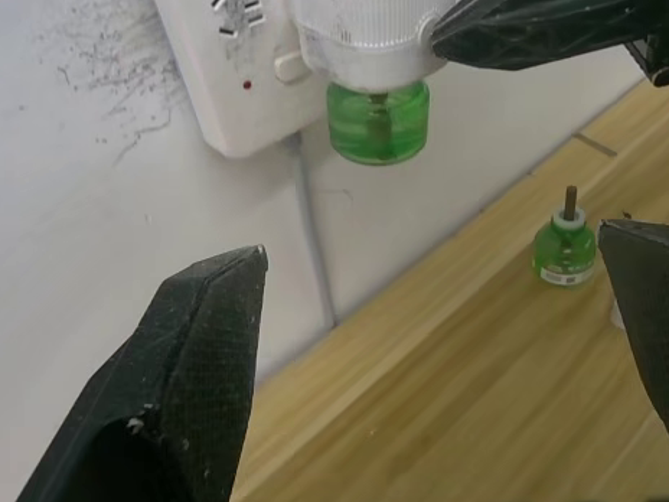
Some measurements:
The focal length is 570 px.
A grasp on the green bottle at (375,129) requires a jaw opening of about 4.0 centimeters.
From the lens, the green bottle at (375,129) is about 22.5 centimeters away.
